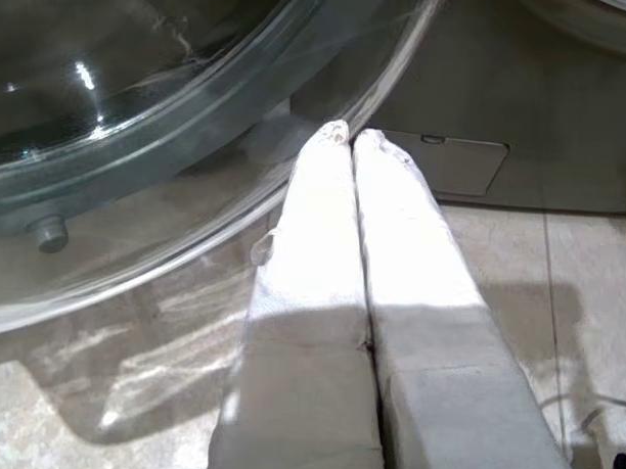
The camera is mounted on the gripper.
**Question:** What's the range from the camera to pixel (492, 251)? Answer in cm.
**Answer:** Approximately 80.2 centimetres.

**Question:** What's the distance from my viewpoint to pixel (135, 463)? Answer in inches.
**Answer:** Approximately 26.9 inches.

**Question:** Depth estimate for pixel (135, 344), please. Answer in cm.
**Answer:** Approximately 73.8 centimetres.

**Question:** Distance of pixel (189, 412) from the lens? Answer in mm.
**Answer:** Approximately 707 millimetres.

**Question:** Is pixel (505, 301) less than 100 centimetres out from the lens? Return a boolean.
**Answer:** True

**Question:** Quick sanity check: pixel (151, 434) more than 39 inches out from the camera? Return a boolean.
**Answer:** False

